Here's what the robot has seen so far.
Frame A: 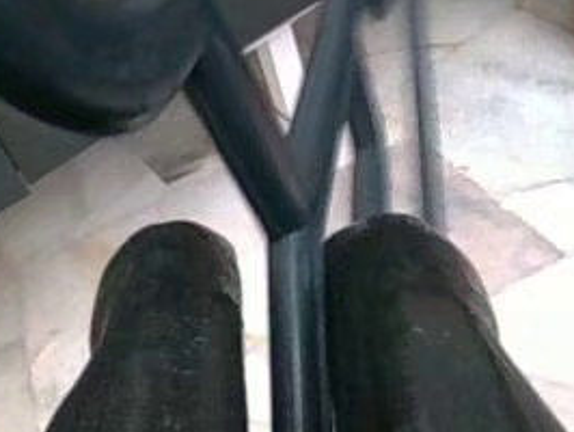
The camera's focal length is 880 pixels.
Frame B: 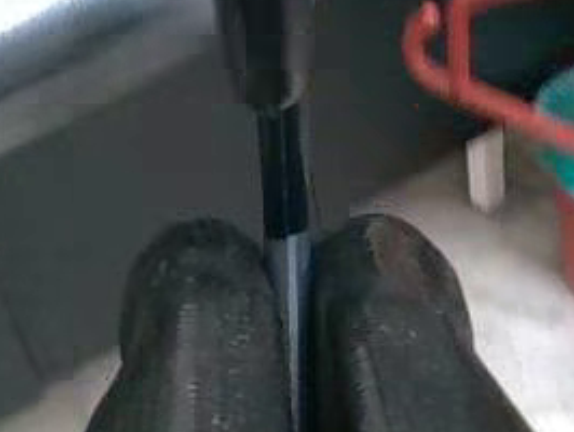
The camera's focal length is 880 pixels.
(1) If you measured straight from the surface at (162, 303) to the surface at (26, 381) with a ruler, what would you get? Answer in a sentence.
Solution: It's about 32.8 inches.
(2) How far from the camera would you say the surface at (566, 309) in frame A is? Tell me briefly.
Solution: Close to 35.5 inches.
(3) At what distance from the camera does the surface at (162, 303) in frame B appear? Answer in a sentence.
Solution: That's 3.1 inches.
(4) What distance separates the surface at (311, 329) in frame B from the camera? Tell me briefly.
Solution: Approximately 3.2 inches.
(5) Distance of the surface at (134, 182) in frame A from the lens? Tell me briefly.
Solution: Around 44.2 inches.
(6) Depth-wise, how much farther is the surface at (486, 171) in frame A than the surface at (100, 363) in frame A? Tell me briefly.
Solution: Estimated 37.5 inches.
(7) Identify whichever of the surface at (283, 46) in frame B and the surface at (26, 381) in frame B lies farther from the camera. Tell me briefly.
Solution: the surface at (26, 381) in frame B
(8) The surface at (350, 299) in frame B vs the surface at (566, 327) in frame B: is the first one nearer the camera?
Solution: yes
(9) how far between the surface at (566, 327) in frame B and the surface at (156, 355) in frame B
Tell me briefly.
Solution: Best guess: 44.4 inches.
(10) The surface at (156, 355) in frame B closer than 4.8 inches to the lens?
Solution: yes
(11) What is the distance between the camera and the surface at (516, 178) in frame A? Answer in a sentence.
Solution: It's about 39.9 inches away.
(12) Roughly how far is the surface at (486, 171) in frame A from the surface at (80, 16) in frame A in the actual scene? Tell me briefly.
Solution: About 39.3 inches, straight-line.
